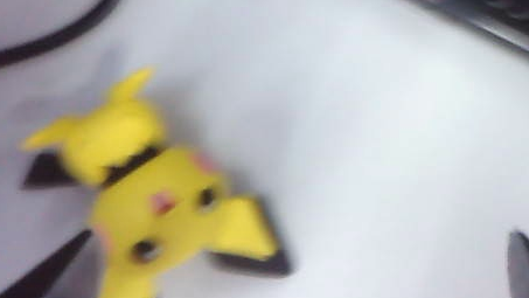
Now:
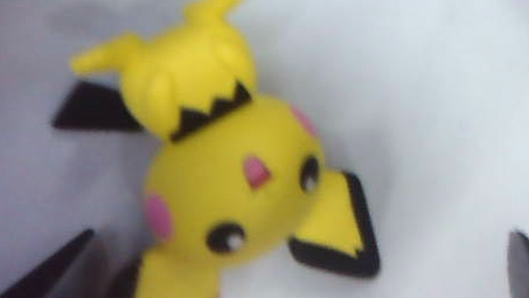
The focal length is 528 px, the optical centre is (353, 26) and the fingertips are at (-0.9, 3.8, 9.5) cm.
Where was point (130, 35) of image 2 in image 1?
[64, 118]
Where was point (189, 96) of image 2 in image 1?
[107, 156]
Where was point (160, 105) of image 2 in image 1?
[87, 166]
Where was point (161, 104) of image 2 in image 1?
[88, 165]
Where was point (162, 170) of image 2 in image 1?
[96, 209]
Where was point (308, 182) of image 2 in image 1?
[204, 206]
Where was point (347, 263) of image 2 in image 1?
[260, 266]
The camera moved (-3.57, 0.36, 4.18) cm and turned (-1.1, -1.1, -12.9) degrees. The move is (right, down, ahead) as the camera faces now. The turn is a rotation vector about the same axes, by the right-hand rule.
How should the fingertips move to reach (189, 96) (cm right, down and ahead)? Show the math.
In image 1: (107, 156)
Lens distortion: small
Corrected for the turn = (107, 156) rotated by (1.1, 1.1, 12.9) degrees = (99, 88)
Disparity in x = 99 - 189 = -90 px
Pixels from centre = 99 - 353 = -254 px
Depth = (focal length * move right - pixels from centre * move ahead) / disparity = (528 * (-3.57) - (-254) * 4.18) / (-90) = (-1884.96 - (-1061.72)) / (-90) = -823.24 / (-90) = 9.1 cm
Right of the camera = (x - centre x) * depth / focal length = (189 - 353) * 9.1 / 528 = -2.8 cm
Down from the camera = (y - centre y) * depth / focal length = (96 - 26) * 9.1 / 528 = 1.2 cm
From the fingertips = (right, down, depth) - fingertips = (-2.8, 1.2, 9.1) - (-0.9, 3.8, 9.5) = (-1.9, -2.6, -0.4) cm
Between the fingers? no
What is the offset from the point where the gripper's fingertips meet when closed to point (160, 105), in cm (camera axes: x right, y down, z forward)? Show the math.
In image 1: (87, 166)
Lens distortion: small
Corrected for the turn = (87, 166) rotated by (1.1, 1.1, 12.9) degrees = (78, 93)
Disparity in x = 78 - 160 = -82 px
Pixels from centre = 78 - 353 = -275 px
Depth = (focal length * move right - pixels from centre * move ahead) / disparity = (528 * (-3.57) - (-275) * 4.18) / (-82) = (-1884.96 - (-1149.5)) / (-82) = -735.46 / (-82) = 9.0 cm
Right of the camera = (x - centre x) * depth / focal length = (160 - 353) * 9.0 / 528 = -3.3 cm
Down from the camera = (y - centre y) * depth / focal length = (105 - 26) * 9.0 / 528 = 1.3 cm
From the fingertips = (right, down, depth) - fingertips = (-3.3, 1.3, 9.0) - (-0.9, 3.8, 9.5) = (-2.4, -2.5, -0.5) cm
Between the fingers? no
